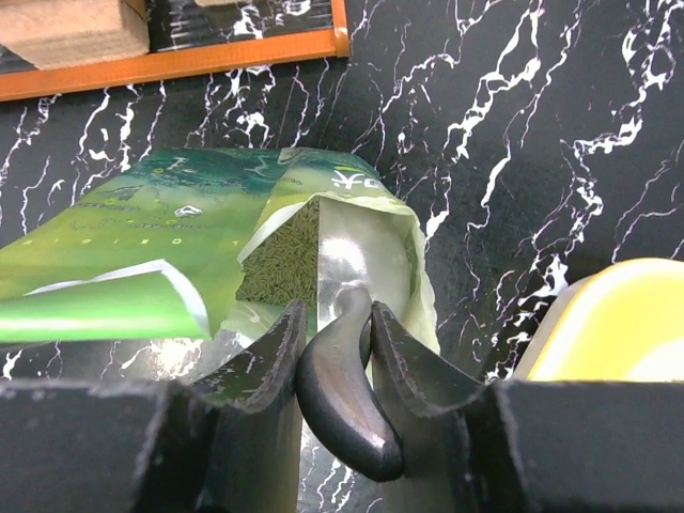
In this picture, how far from the camera is pixel (51, 312)? No need to be exact.
The depth is 95 mm.
How much is the distance from pixel (267, 391) to pixel (581, 29)? No need to be exact.
Roughly 439 mm.
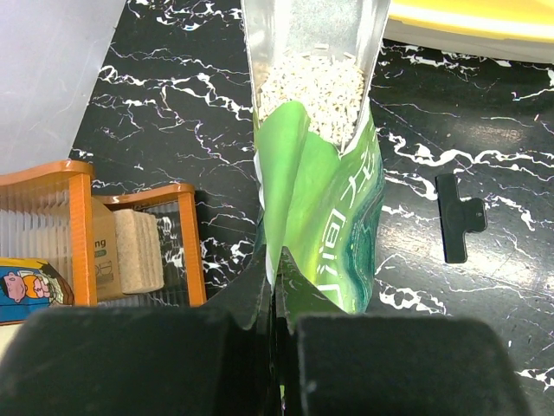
In this picture, how far from the camera is pixel (411, 380)? No need to be exact.
The depth is 30 mm.
How much is the distance from pixel (218, 266) to pixel (323, 153)? No need to be exact.
Roughly 306 mm.
